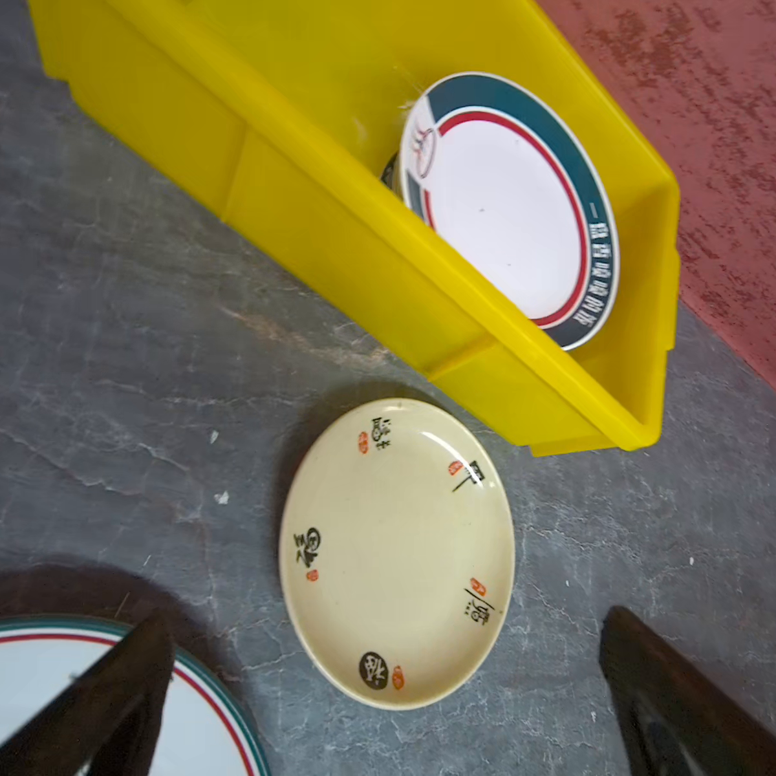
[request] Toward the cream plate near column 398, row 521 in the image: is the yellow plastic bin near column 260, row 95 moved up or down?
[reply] Down
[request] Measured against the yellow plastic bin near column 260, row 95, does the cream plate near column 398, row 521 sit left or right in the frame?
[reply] Right
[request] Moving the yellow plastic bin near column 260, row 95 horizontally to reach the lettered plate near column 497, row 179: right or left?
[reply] Right
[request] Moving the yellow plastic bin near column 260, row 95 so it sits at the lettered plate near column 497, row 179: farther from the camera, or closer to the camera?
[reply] Farther
